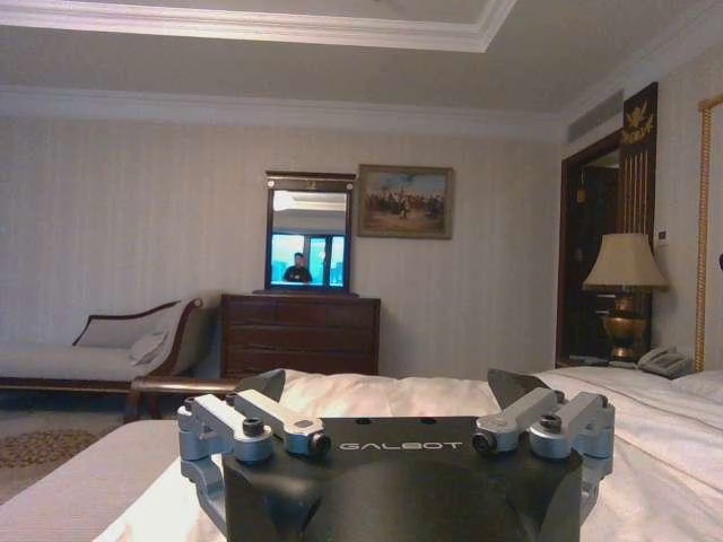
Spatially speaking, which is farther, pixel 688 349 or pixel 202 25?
pixel 202 25

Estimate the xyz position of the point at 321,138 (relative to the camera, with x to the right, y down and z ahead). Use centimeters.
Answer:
(-34.6, -112.8, 362.5)

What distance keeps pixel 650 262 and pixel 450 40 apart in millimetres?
1742

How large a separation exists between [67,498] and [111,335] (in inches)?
104.00

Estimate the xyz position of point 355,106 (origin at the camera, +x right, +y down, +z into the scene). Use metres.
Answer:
(-0.070, -1.374, 3.590)

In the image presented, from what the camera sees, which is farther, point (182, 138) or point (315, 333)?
point (182, 138)

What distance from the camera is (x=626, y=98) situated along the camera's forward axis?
113.19 inches

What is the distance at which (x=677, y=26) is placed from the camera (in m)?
2.424

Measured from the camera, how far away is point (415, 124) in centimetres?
367.1

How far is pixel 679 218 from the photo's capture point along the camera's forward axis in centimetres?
238.1

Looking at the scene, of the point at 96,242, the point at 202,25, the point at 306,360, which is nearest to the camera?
the point at 202,25

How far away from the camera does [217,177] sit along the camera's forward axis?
3568 mm

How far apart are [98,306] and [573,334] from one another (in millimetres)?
3760

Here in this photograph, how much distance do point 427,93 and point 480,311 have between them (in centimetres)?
177.2

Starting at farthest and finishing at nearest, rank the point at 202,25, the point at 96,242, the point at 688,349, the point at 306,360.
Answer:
the point at 96,242 → the point at 306,360 → the point at 202,25 → the point at 688,349

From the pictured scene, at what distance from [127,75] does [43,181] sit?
113.9cm

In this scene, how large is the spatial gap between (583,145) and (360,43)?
1.888 meters

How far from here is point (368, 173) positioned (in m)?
3.644

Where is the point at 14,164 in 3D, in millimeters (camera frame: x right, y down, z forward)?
(-2748, -886, 3470)

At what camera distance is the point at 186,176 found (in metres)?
3.554

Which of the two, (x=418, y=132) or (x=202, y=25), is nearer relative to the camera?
(x=202, y=25)

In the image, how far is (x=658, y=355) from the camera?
7.212 feet

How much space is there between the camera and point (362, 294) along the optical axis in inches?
142.96
